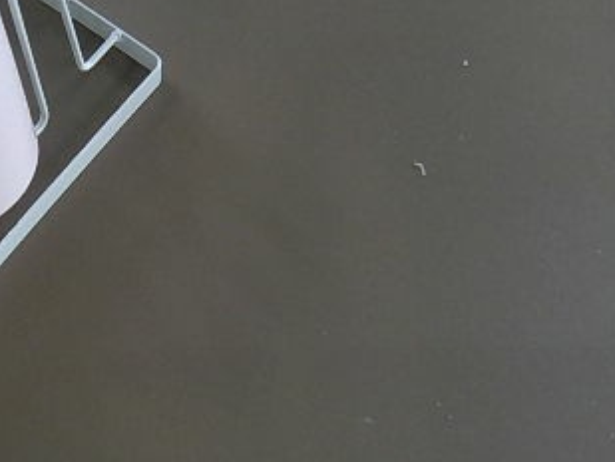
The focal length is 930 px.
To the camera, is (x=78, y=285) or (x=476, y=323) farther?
(x=476, y=323)

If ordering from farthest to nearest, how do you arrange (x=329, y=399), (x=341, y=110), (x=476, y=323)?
(x=341, y=110)
(x=476, y=323)
(x=329, y=399)

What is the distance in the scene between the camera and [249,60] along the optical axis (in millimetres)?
457

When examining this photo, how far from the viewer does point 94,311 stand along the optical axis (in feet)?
1.290

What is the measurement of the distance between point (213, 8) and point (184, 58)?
32 millimetres

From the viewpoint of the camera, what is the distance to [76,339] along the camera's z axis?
387 mm

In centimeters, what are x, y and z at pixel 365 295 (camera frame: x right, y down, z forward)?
(2.5, 2.9, 41.8)

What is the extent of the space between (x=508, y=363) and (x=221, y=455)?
133mm

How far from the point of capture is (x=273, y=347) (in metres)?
0.401

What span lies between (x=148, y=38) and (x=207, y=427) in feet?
0.630

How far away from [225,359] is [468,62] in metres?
0.195

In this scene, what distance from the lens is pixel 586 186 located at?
18.13 inches

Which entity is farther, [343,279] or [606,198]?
[606,198]

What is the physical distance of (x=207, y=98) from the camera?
0.445 metres

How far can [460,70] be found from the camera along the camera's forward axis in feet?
1.558

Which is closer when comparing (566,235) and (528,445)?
(528,445)

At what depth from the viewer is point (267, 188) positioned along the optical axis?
16.99 inches

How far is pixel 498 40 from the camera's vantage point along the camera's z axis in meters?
0.485

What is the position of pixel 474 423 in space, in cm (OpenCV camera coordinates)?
(7.1, 8.3, 40.3)

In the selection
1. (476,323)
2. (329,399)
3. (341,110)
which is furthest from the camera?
(341,110)

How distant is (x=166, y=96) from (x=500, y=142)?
16.0 cm

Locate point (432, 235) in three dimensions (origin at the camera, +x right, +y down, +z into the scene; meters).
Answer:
(0.057, 0.003, 0.436)

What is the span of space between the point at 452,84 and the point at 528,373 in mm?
146
